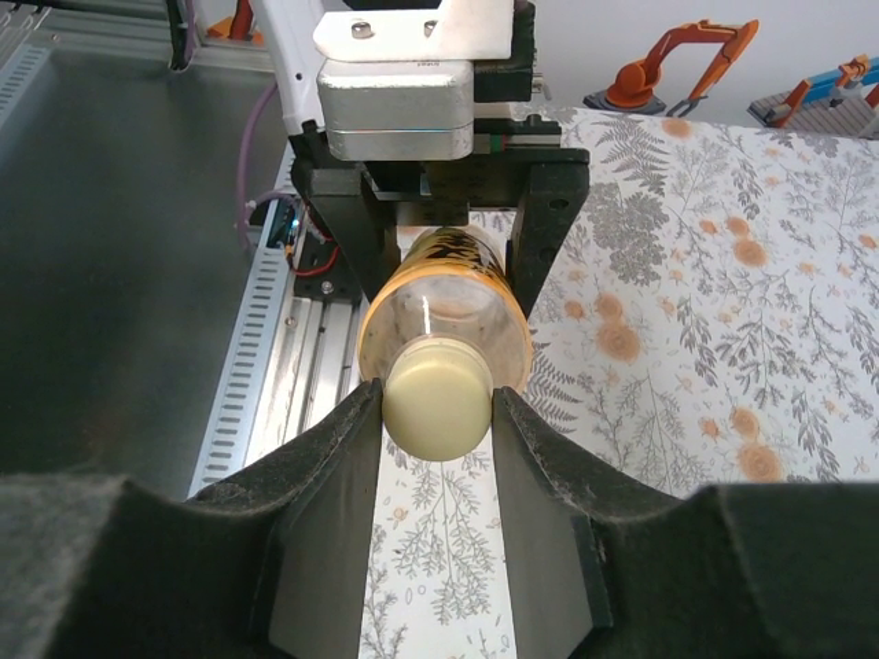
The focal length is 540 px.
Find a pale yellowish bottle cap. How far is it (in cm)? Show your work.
Location: (437, 400)
Opposite edges: (437, 338), (437, 460)
Size in the image = 460 - 338 = 122 px
Physical size ≈ 3.4 cm
Distance = focal length · physical size / size in the image = 540 · 3.4 / 122 = 15.0 cm
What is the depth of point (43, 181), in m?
0.608
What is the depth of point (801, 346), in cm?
57.5
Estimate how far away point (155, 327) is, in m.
0.528
